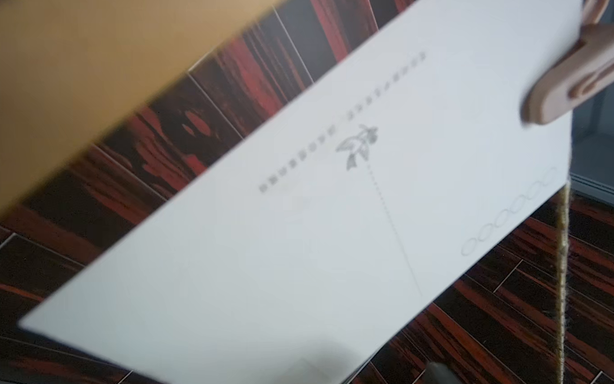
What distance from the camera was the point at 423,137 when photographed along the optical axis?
7.9 centimetres

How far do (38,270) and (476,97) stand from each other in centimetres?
40.9

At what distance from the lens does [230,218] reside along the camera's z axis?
62 millimetres

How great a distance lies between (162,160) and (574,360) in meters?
0.806

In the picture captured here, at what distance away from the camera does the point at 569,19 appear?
8.4 centimetres

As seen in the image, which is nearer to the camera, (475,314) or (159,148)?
(159,148)

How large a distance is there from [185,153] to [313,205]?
0.298 meters

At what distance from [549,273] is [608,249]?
12.8 centimetres

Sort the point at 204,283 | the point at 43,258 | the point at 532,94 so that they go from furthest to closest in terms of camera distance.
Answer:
the point at 43,258 → the point at 532,94 → the point at 204,283

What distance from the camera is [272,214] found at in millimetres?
67

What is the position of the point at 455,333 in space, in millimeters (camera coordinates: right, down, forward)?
(356, 318, 696)

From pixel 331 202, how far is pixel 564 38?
80mm

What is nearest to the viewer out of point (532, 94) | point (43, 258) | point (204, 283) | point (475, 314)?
point (204, 283)

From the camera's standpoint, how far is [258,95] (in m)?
0.349

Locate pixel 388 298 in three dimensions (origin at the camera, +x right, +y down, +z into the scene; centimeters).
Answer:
(2.9, 3.6, 10.5)

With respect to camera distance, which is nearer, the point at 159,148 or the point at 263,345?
the point at 263,345

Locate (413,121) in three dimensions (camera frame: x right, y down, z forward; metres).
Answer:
(0.026, -0.016, 0.075)

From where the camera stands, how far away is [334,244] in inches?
3.19

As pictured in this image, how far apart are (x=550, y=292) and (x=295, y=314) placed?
0.812 meters

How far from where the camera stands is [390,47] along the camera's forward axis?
0.064 metres

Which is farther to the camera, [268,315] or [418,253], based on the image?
[418,253]

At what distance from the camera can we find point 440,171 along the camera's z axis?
0.089 metres

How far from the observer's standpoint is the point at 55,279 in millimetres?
325
